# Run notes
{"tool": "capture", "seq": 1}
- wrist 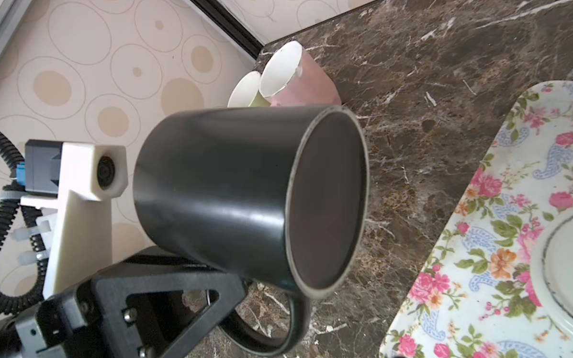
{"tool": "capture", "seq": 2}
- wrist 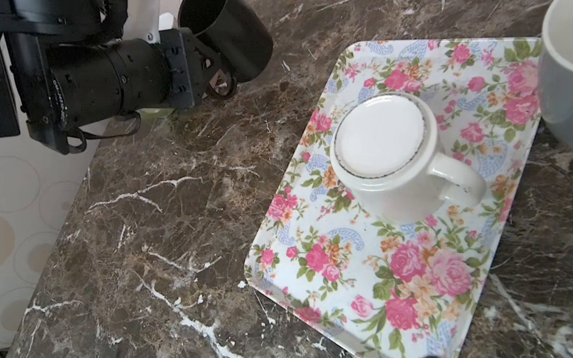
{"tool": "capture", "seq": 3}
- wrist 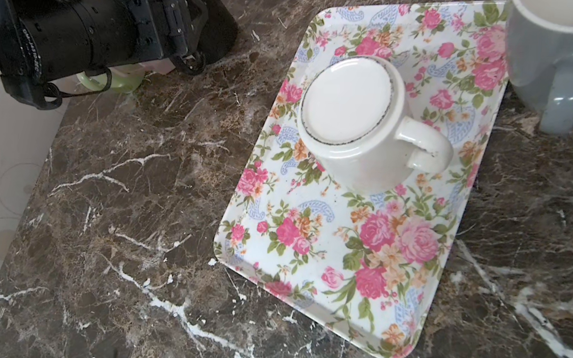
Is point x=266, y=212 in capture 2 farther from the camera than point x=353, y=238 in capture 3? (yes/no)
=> Yes
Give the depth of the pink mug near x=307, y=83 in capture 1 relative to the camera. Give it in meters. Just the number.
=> 0.440
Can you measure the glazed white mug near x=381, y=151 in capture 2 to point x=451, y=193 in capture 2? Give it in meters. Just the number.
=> 0.070
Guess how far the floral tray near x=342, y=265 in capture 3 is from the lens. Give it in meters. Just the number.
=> 0.279
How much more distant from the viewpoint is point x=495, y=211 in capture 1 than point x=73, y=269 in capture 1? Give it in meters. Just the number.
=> 0.121
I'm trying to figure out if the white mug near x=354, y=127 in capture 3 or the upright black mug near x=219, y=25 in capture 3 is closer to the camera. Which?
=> white mug
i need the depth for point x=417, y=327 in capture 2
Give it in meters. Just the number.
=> 0.254
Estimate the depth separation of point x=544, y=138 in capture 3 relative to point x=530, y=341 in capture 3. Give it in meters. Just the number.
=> 0.039
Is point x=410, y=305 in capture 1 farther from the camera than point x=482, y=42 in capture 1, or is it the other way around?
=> point x=482, y=42 in capture 1
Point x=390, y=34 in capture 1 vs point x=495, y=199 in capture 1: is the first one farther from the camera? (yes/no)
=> Yes
